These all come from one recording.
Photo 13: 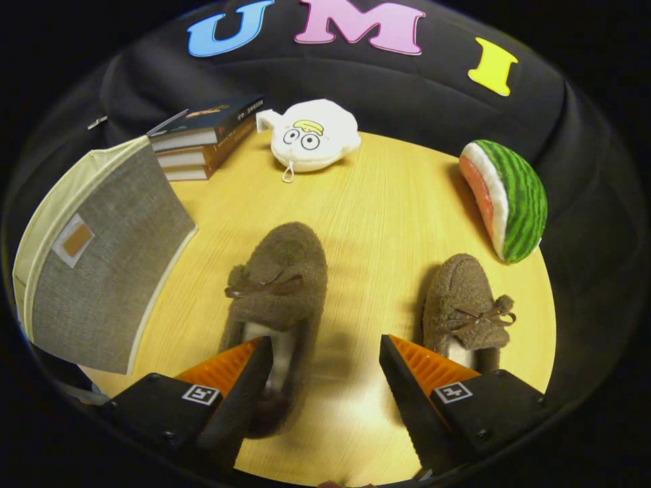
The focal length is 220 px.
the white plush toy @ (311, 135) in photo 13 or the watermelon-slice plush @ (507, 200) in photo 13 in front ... The watermelon-slice plush.
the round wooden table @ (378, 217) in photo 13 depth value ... 328 millimeters.
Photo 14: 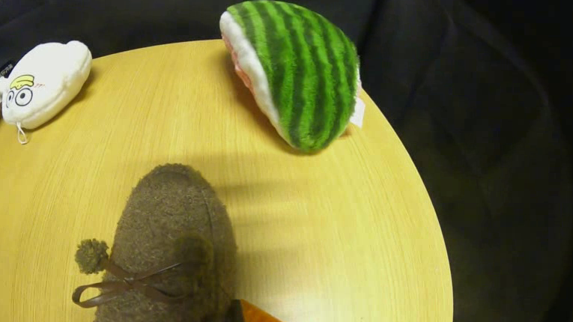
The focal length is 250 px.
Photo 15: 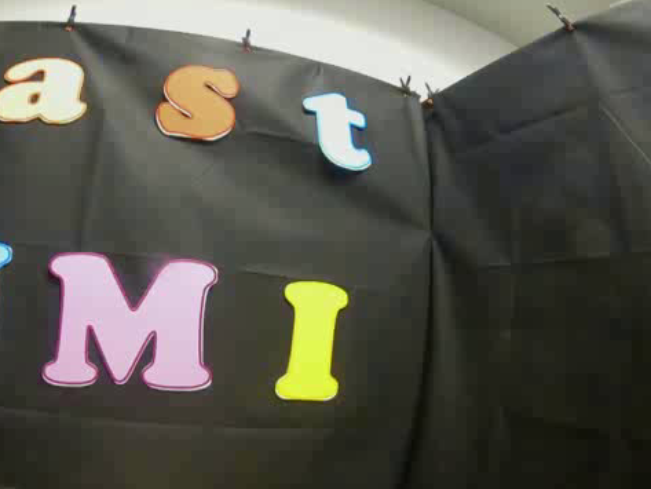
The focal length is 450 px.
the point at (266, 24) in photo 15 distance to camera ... 1270 millimeters.
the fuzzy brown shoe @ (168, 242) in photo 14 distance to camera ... 108 millimeters.
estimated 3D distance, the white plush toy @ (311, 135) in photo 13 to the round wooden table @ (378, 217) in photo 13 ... 185 millimeters.
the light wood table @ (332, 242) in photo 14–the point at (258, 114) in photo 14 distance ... 186 millimeters.
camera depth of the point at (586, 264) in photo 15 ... 825 millimeters.
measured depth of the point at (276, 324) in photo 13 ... 137 millimeters.
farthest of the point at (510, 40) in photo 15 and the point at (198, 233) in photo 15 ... The point at (510, 40) in photo 15.
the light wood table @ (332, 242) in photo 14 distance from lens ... 196 millimeters.
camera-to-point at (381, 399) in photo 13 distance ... 169 millimeters.
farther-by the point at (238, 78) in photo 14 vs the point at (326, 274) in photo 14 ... 171 millimeters.
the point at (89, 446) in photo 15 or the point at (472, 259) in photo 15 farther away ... The point at (472, 259) in photo 15.
